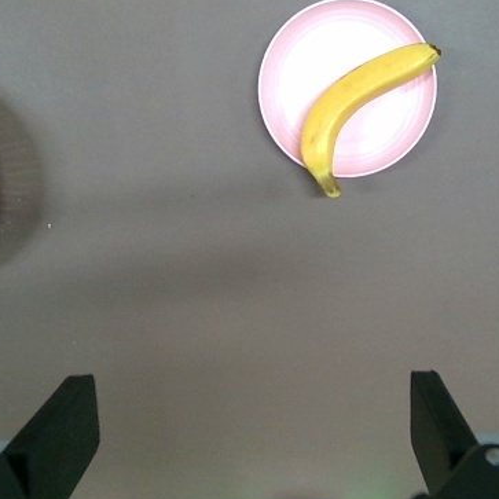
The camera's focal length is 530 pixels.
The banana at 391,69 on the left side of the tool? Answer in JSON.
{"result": false}
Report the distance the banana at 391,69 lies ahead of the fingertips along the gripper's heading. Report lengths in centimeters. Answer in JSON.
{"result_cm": 40.9}
